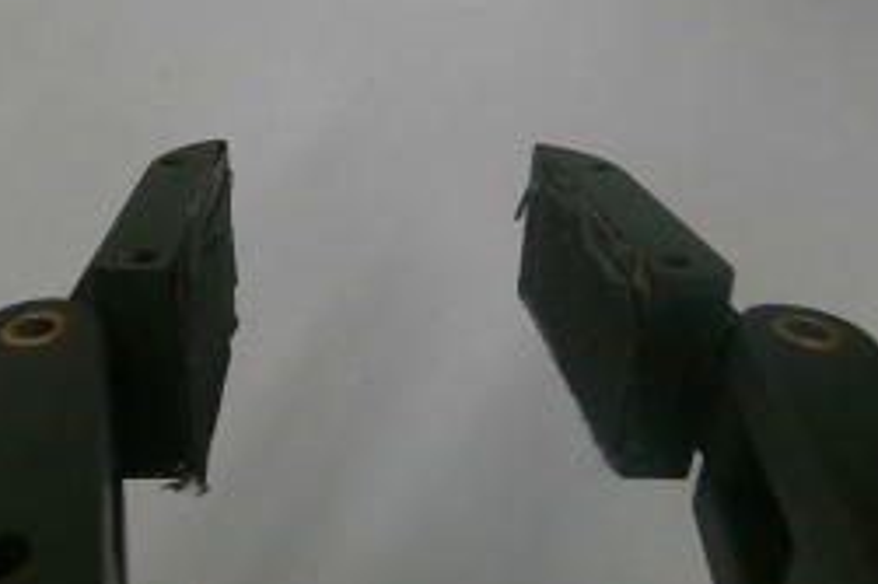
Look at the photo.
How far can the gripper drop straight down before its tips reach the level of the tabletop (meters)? I'd estimate 0.063 metres.
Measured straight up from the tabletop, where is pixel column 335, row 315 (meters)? It's 0.000 metres up.
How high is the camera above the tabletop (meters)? The camera is at 0.163 metres.
